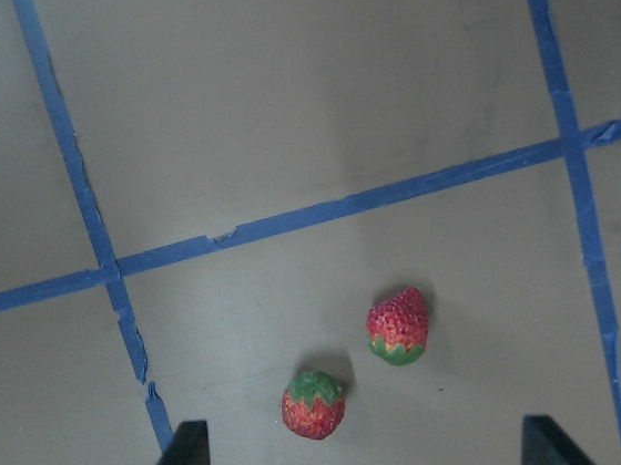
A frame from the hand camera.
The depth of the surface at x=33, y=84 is 26.4cm.
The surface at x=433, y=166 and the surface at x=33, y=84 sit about 20.5cm from each other.
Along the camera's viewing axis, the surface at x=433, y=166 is 25.8cm out.
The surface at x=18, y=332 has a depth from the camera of 27.7cm.
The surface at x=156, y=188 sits 26.6cm from the camera.
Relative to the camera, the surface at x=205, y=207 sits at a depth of 26.6cm.
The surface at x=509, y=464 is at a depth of 27.1cm.
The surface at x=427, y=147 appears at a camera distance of 25.7cm.
